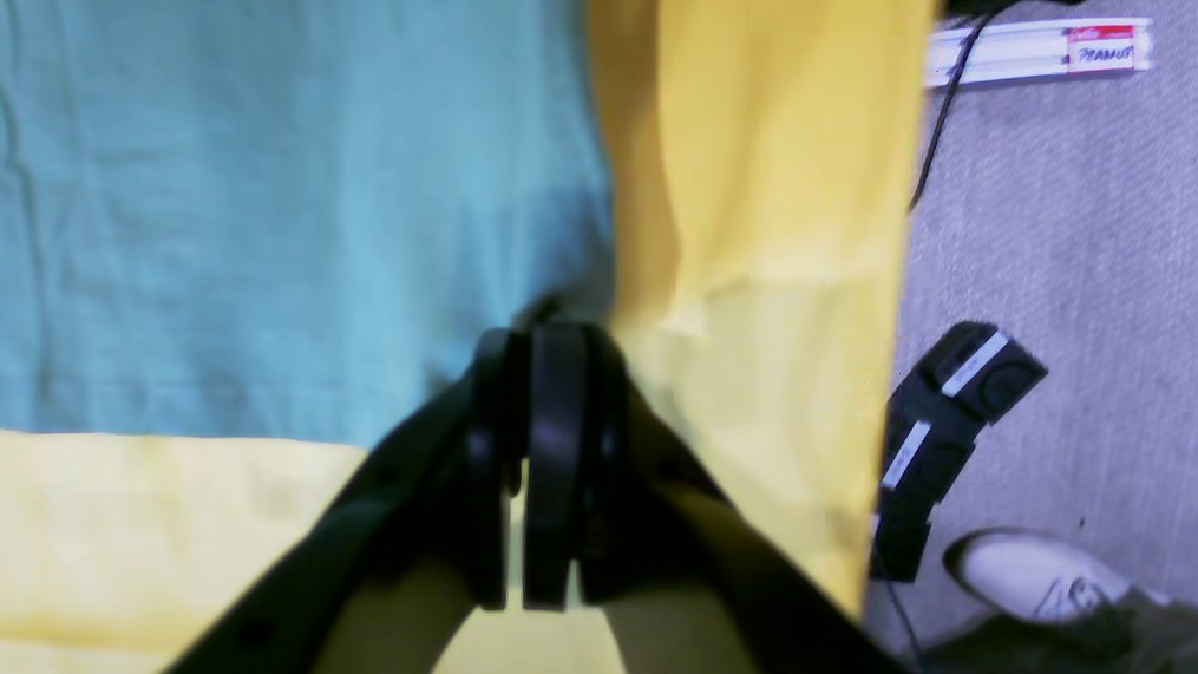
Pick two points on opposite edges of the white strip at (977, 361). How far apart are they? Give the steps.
Real span ≈ 10.6 cm
Edges: (943, 394), (1004, 335)
Apparent span = √((1004 − 943)² + (394 − 335)²) = 85 px
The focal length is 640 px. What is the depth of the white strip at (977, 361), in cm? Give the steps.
Depth = focal length × real span / apparent span = 640 × 10.6 / 85 = 79.8 cm
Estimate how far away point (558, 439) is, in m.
0.09
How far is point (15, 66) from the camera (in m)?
0.19
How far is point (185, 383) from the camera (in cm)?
20.6
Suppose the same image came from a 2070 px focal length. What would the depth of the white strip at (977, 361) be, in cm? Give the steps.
Depth = focal length × real span / apparent span = 2070 × 10.6 / 85 = 258.1 cm
